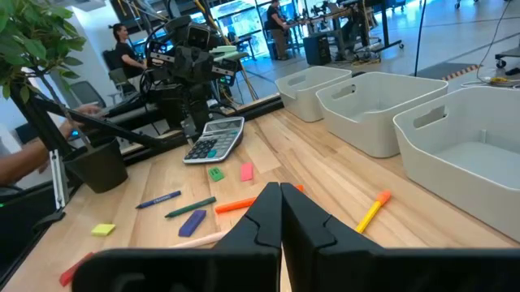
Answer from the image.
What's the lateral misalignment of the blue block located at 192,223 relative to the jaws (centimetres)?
11.0 cm to the left

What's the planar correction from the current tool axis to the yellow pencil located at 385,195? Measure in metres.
0.147 m to the right, then 0.113 m down

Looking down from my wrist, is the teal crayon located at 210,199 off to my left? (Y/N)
Y

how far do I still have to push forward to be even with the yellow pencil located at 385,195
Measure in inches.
approximately 7.4 in

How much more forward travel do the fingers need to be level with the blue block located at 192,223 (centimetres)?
approximately 23.4 cm

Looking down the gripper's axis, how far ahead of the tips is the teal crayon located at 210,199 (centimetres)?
approximately 28.3 cm

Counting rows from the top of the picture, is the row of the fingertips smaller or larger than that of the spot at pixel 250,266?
smaller

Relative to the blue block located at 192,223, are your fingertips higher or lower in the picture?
higher

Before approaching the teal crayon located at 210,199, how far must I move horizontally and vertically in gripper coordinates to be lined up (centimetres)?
9.1 cm to the left, then 17.9 cm down

